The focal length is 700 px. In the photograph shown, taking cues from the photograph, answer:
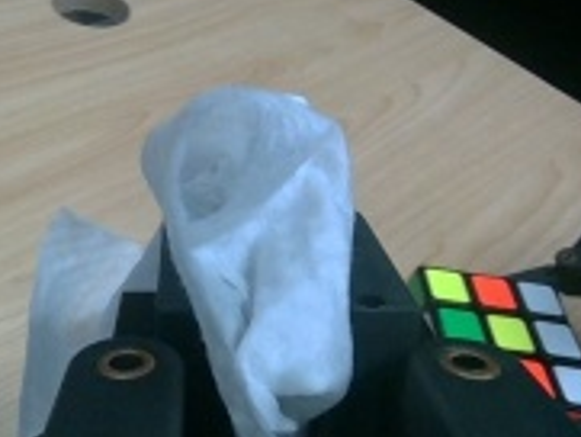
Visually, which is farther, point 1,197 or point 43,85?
point 43,85

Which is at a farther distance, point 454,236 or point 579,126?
point 579,126

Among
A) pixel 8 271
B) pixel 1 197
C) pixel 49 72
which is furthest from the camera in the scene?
pixel 49 72

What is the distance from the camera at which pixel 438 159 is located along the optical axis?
423mm

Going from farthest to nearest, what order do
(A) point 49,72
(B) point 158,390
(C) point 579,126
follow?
(C) point 579,126 > (A) point 49,72 > (B) point 158,390

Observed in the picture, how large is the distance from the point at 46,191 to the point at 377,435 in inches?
10.24

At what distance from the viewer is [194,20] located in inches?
17.98

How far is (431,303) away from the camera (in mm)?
251

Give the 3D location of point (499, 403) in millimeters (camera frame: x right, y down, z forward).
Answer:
(20, 18, 70)

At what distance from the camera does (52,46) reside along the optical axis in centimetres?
39.3

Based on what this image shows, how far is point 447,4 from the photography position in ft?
3.262

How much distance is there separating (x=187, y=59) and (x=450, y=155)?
0.548 feet

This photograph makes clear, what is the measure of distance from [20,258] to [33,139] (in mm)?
78

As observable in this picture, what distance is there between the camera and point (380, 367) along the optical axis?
0.082 m

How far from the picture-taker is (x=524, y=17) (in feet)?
3.041

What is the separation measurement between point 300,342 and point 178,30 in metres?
0.395

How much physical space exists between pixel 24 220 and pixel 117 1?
0.211 meters

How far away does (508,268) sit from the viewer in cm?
37.0

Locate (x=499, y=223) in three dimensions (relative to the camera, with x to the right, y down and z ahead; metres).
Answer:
(0.110, 0.003, 0.395)

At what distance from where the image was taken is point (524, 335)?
25.3 centimetres

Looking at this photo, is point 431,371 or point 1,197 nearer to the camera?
point 431,371

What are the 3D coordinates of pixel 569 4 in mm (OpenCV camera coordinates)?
(327, -253, 884)
